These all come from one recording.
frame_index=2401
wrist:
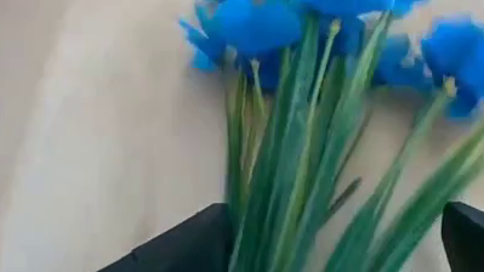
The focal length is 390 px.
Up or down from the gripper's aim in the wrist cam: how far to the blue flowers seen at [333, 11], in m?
The blue flowers seen at [333, 11] are 0.055 metres up.
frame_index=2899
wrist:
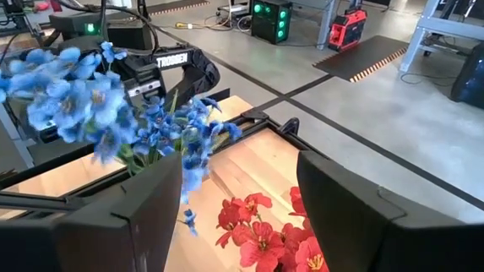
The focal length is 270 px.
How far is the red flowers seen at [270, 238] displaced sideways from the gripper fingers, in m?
Approximately 0.029 metres to the right.
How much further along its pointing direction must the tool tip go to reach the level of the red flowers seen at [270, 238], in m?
0.054 metres or so.
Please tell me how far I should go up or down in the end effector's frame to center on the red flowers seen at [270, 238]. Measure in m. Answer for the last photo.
About 0.091 metres down.
